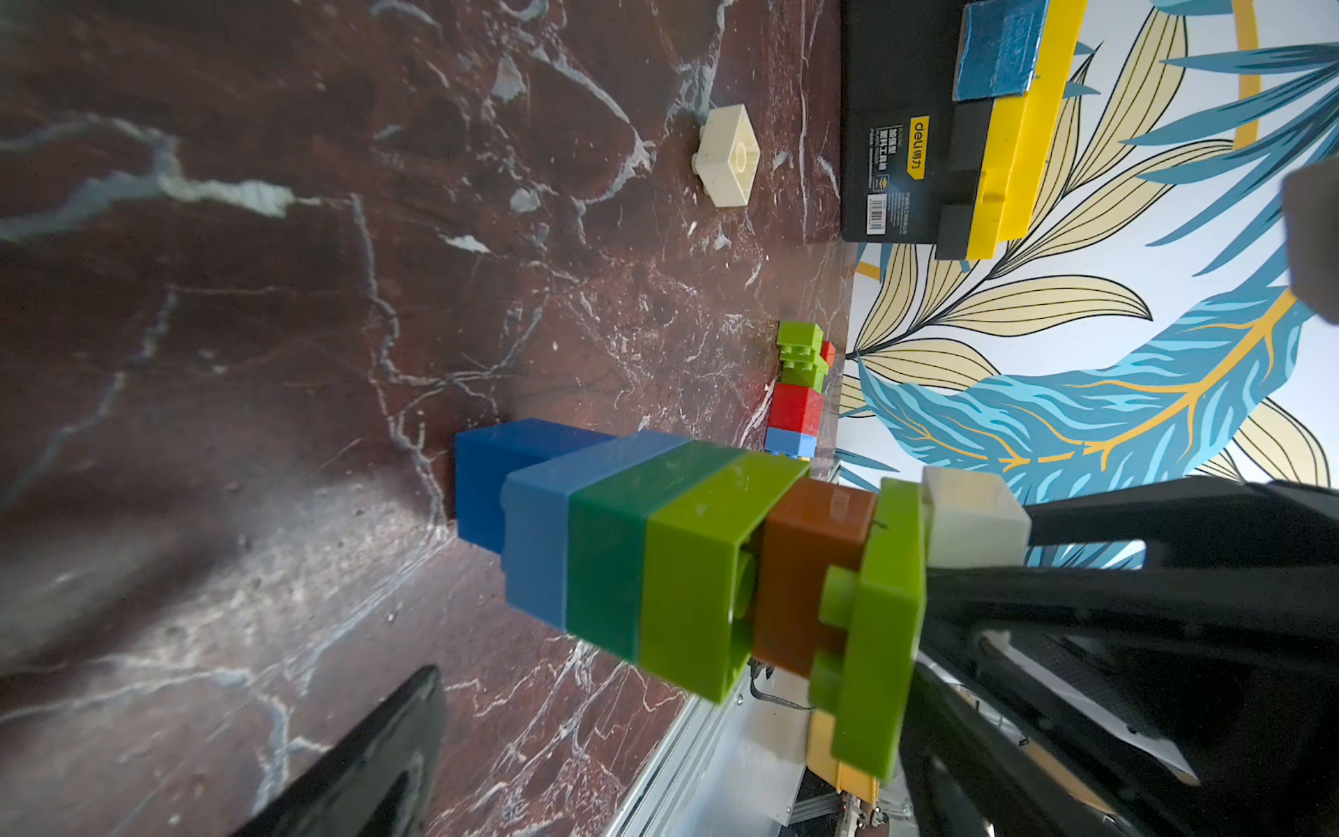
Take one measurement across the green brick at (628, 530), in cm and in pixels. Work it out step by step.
True size ≈ 4.9 cm
Edges: (575, 634), (670, 450)
Size in pixels = √((670 - 575)² + (634 - 450)²) = 207 px
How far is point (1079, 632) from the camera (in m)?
0.10
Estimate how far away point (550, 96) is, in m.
0.16
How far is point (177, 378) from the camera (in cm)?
9.1
